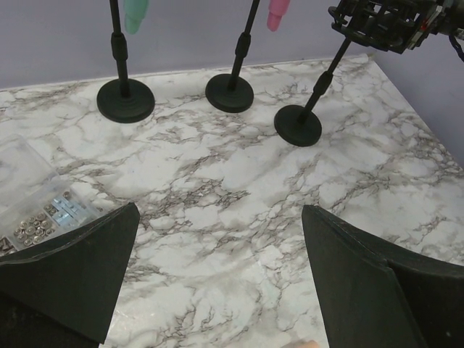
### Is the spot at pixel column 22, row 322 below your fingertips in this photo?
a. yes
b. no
a.

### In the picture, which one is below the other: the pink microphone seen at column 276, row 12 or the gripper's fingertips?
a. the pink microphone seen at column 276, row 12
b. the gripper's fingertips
b.

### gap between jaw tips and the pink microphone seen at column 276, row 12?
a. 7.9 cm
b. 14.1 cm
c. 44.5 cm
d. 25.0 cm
c.

